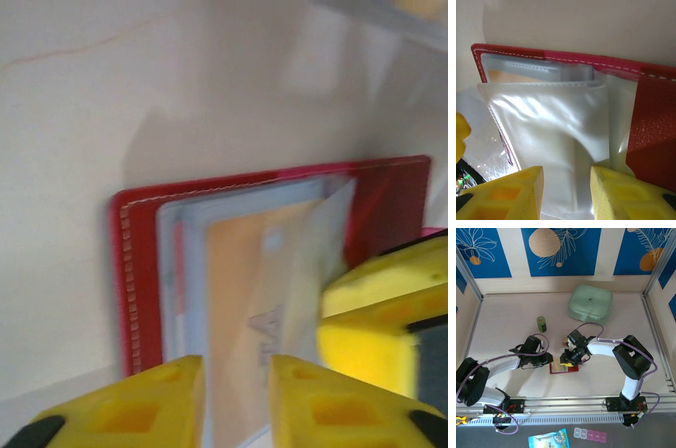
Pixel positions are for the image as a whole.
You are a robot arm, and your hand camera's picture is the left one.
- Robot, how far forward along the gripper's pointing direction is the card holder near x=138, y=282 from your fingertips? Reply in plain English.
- Something like 0.7 inches.
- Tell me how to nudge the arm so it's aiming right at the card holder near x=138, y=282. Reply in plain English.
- You'd go 1.0 inches to the left and 0.6 inches up.
